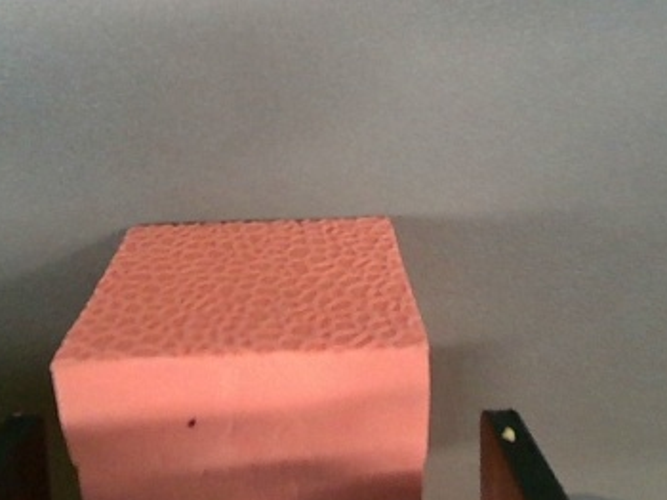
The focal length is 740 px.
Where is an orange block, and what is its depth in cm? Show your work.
Pixel: (244, 437)
Endpoints: (60, 414), (427, 414)
Apparent size = 427 − 60 = 367 px
True size ≈ 5.8 cm
Distance = focal length × true size / apparent size = 740 × 5.8 / 367 = 11.7 cm
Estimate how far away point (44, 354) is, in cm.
17.8
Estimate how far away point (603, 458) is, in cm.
18.9
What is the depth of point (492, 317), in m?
0.177
